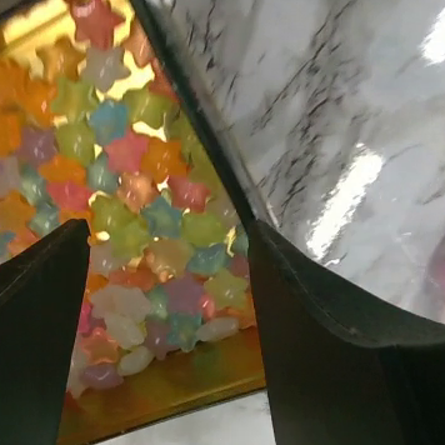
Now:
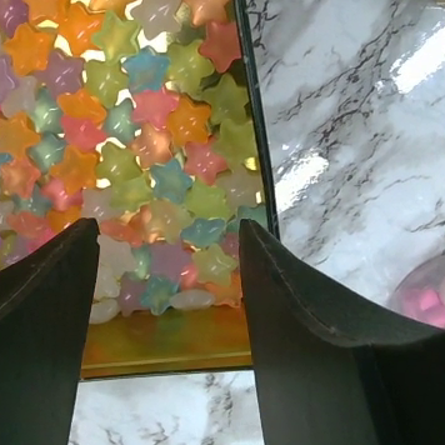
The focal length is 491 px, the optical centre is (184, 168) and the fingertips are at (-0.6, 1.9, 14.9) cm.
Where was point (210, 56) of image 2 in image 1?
[163, 92]
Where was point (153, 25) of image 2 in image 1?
[104, 78]
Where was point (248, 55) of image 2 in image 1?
[176, 83]
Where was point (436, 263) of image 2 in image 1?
out of view
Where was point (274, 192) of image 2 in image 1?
[255, 202]
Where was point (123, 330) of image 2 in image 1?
[161, 375]
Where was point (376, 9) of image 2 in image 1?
out of view
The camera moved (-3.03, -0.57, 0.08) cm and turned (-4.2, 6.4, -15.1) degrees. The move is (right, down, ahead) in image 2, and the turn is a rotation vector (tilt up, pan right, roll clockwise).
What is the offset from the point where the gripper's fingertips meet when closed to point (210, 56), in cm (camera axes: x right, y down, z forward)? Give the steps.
In image 1: (163, 92)
Lens distortion: small
Corrected for the turn = (163, 92) rotated by (4.2, -6.4, 15.1) degrees = (133, 44)
Disparity in x = 133 - 210 = -77 px
Pixels from centre = 133 - 184 = -51 px
Depth = (focal length · move right - pixels from centre · move ahead) / disparity = (491 · (-3.03) - (-51) · 0.08) / (-77) = (-1487.73 - (-4.08)) / (-77) = -1483.65 / (-77) = 19.3 cm
Right of the camera = (x - centre x) · depth / focal length = (210 - 184) · 19.3 / 491 = 1.0 cm
Down from the camera = (y - centre y) · depth / focal length = (56 - 168) · 19.3 / 491 = -4.4 cm
Offset = (right, down, depth) - fingertips = (1.0, -4.4, 19.3) - (-0.6, 1.9, 14.9) = (1.6, -6.3, 4.4) cm
Between the fingers? no
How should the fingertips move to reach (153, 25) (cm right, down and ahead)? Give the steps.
In image 1: (104, 78)
Lens distortion: small
Corrected for the turn = (104, 78) rotated by (4.2, -6.4, 15.1) degrees = (78, 12)
Disparity in x = 78 - 153 = -75 px
Pixels from centre = 78 - 184 = -106 px
Depth = (focal length · move right - pixels from centre · move ahead) / disparity = (491 · (-3.03) - (-106) · 0.08) / (-75) = (-1487.73 - (-8.48)) / (-75) = -1479.25 / (-75) = 19.7 cm
Right of the camera = (x - centre x) · depth / focal length = (153 - 184) · 19.7 / 491 = -1.2 cm
Down from the camera = (y - centre y) · depth / focal length = (25 - 168) · 19.7 / 491 = -5.7 cm
Offset = (right, down, depth) - fingertips = (-1.2, -5.7, 19.7) - (-0.6, 1.9, 14.9) = (-0.6, -7.6, 4.8) cm
Between the fingers? no
